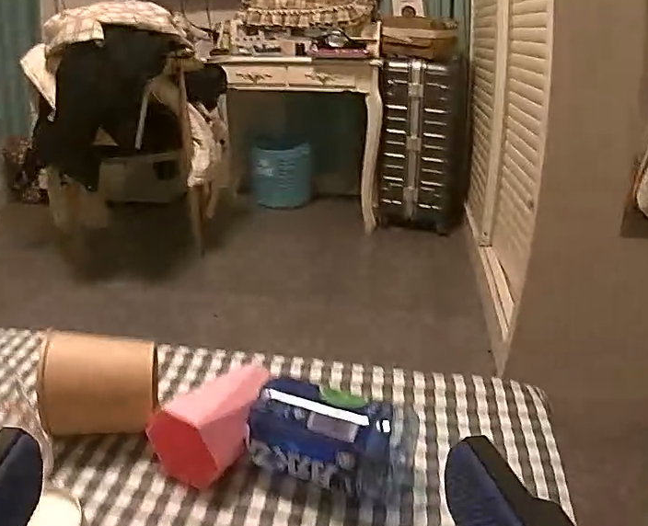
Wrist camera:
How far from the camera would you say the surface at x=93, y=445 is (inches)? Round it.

roughly 16 inches

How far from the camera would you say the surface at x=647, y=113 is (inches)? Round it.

roughly 39 inches

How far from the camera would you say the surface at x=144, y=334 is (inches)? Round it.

roughly 60 inches

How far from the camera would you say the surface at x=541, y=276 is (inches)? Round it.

roughly 46 inches

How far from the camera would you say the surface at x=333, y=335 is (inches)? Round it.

roughly 63 inches

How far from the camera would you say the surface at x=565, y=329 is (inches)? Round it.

roughly 47 inches

